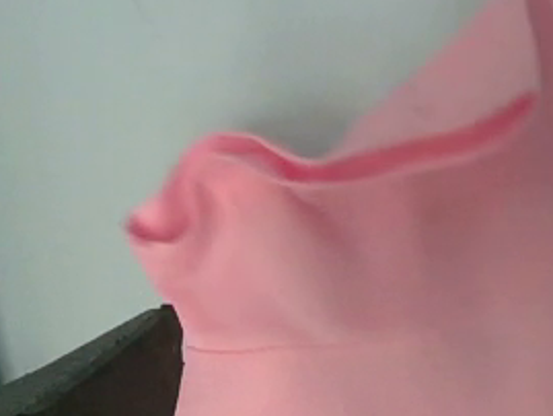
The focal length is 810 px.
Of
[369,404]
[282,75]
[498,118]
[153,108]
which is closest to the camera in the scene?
[498,118]

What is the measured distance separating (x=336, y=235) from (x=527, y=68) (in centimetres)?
7.7

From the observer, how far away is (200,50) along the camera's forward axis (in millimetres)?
294

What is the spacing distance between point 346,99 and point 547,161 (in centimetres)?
7.1

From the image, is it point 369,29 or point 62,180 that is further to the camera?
point 62,180

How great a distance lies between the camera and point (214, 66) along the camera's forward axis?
289 millimetres

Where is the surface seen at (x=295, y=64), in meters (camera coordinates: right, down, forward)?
(0.006, -0.047, 0.268)

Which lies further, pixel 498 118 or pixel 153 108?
pixel 153 108

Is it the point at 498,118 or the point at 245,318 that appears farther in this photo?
the point at 245,318

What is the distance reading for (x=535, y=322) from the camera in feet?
0.68

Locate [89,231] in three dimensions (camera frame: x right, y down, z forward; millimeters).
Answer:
(-69, 9, 320)

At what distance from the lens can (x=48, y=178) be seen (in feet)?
1.11

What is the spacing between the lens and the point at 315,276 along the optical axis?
0.25m

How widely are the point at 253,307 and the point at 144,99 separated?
0.09 meters

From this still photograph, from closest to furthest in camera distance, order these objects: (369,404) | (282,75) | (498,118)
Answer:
(498,118) → (369,404) → (282,75)

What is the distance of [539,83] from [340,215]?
0.239 ft

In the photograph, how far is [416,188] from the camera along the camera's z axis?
0.23m

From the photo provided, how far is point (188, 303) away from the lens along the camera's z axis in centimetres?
26.8

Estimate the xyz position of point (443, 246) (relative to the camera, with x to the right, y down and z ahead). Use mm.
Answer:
(48, 11, 227)

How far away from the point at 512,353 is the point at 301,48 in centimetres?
12.0

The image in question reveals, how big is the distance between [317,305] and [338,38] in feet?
0.28

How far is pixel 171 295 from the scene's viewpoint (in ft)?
0.87

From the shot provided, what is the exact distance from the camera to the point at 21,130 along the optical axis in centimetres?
34.9
